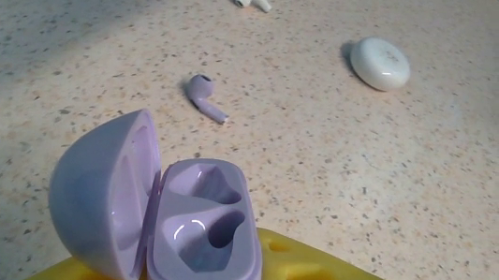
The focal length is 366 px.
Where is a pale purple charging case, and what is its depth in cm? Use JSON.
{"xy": [201, 253], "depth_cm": 7.0}
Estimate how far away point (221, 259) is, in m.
0.07
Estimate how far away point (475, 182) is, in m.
0.27
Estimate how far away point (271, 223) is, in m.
0.19
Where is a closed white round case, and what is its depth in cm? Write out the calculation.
Location: (380, 62)
Opposite edges: (357, 42), (401, 87)
Span in the image = √((401 − 357)² + (87 − 42)²) = 63 px
Real span ≈ 4.9 cm
Depth = focal length × real span ÷ span in the image = 366 × 4.9 ÷ 63 = 28.5 cm
